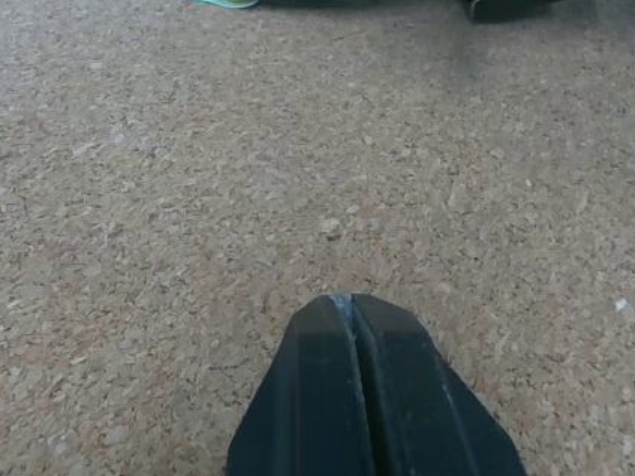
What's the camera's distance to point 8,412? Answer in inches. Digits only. 3.6
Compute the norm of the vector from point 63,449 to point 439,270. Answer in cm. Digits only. 7.4
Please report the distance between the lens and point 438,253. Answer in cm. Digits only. 12.0
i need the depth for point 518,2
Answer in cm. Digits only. 18.1
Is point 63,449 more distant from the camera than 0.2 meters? no
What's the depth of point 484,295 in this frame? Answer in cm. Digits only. 11.4
